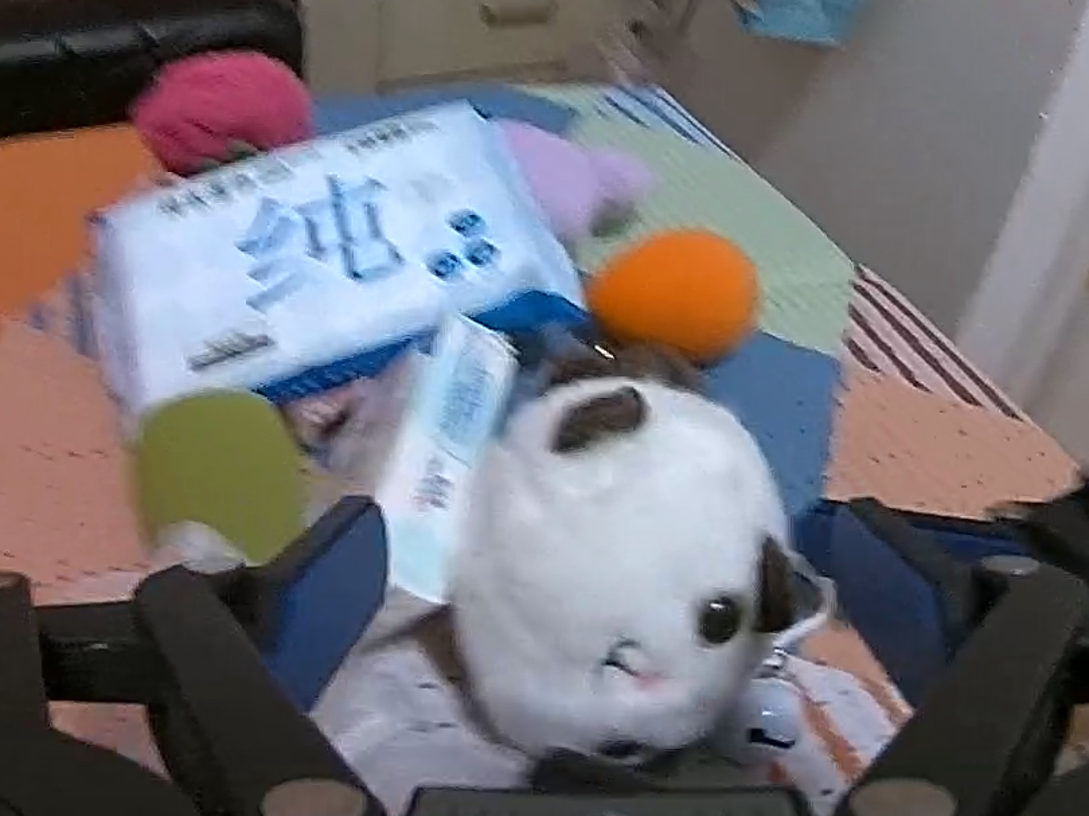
- In Hebrew reading order, which of the white plush cat or the blue wipes pack would be read first?
= the white plush cat
- Moving the blue wipes pack only sideways to close the gap with the white plush cat, does it go right or left?
= right
- Would the white plush cat need a longer hook than the blue wipes pack to pull it in to the camera?
= no
- Is it accurate to tell a viewer of this photo that the purple plush sits on the right side of the pink yarn ball?
= yes
- To put the pink yarn ball on the opposite side of the orange egg-shaped sponge in the camera's view, should it be moved right or left?
= right
